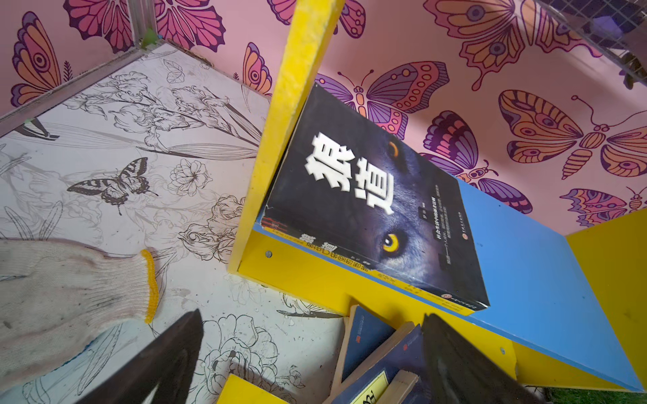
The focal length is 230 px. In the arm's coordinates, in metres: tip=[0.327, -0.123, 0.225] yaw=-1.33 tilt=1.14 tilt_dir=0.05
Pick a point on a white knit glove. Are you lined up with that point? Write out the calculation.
White knit glove: pixel (70, 292)
Going straight down, the gripper lands at: (237, 357)
Error right in the image ≈ -0.171 m
Error up in the image ≈ 0.046 m
Image right, in the arm's axes = (cos(yaw), sin(yaw)) = (cos(-1.33), sin(-1.33)) = (0.238, -0.971)
Image up, in the arm's axes = (-sin(yaw), cos(yaw)) = (0.971, 0.238)
Move = error right · image right + error up · image up = -0.171 · (0.238, -0.971) + 0.046 · (0.971, 0.238) = (0.004, 0.177) m
Target = tip + move = (0.327, -0.123) + (0.004, 0.177) = (0.331, 0.054) m
Length of the move = √(0.004² + 0.177²) = 0.177 m
Lined up (within 0.02 m)? 0.177 ≥ 0.02, so no
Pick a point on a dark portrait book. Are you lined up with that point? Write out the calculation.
Dark portrait book: pixel (360, 201)
Going straight down, the gripper lands at: (237, 357)
Error right in the image ≈ 0.058 m
Error up in the image ≈ 0.098 m
Image right, in the arm's axes = (cos(yaw), sin(yaw)) = (cos(-1.33), sin(-1.33)) = (0.238, -0.971)
Image up, in the arm's axes = (-sin(yaw), cos(yaw)) = (0.971, 0.238)
Move = error right · image right + error up · image up = 0.058 · (0.238, -0.971) + 0.098 · (0.971, 0.238) = (0.109, -0.033) m
Target = tip + move = (0.327, -0.123) + (0.109, -0.033) = (0.436, -0.156) m
Length of the move = √(0.109² + (-0.033)²) = 0.114 m
Lined up (within 0.02 m)? 0.114 ≥ 0.02, so no
